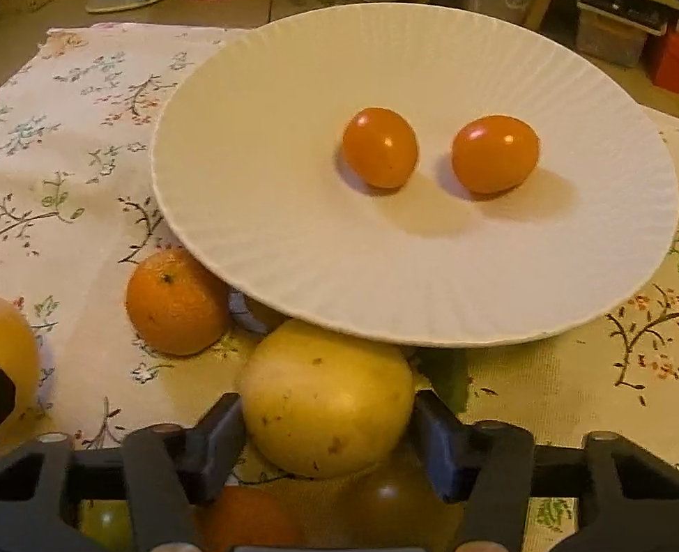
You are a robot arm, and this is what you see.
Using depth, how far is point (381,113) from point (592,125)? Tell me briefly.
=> The distance separating point (381,113) and point (592,125) is roughly 3.8 inches.
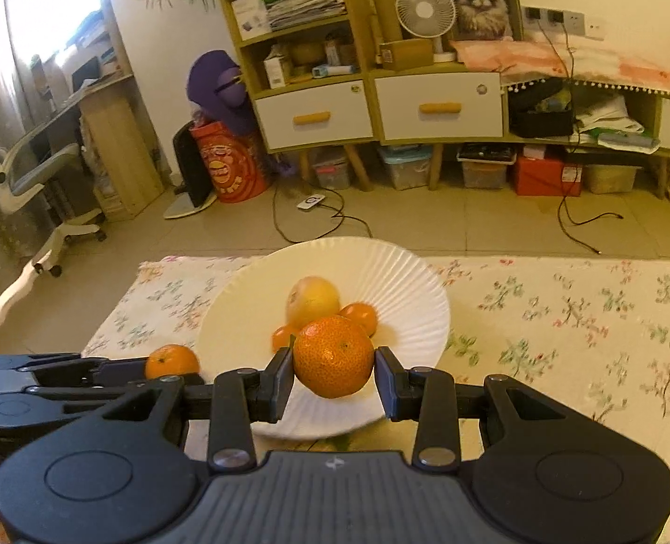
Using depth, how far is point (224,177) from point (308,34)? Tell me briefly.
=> The distance separating point (224,177) and point (308,34) is roughly 24.8 inches.
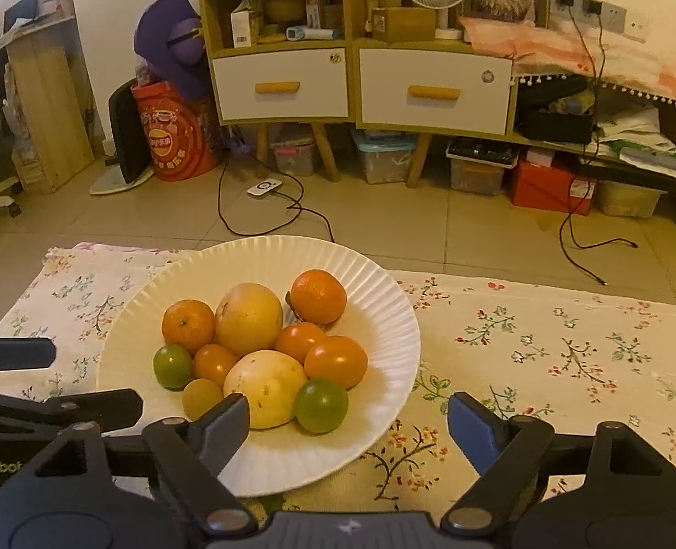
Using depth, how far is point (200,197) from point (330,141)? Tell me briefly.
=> The distance separating point (200,197) and point (330,141) is roughly 16.1 inches.
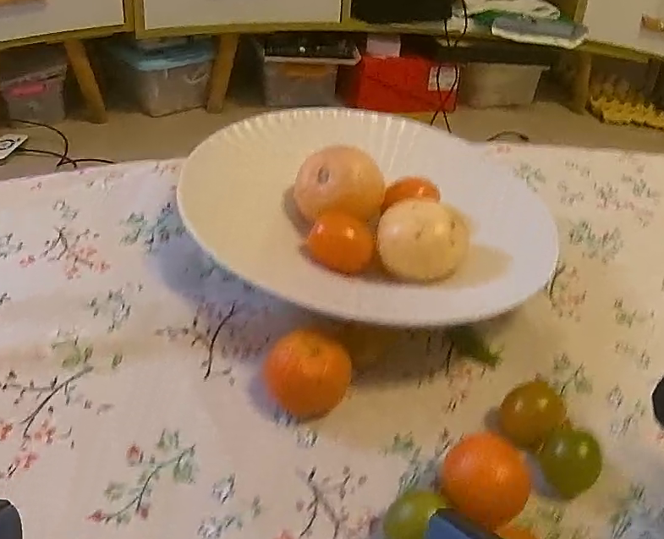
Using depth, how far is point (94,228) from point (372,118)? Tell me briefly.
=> The distance separating point (94,228) and point (372,118) is roughly 7.7 inches.
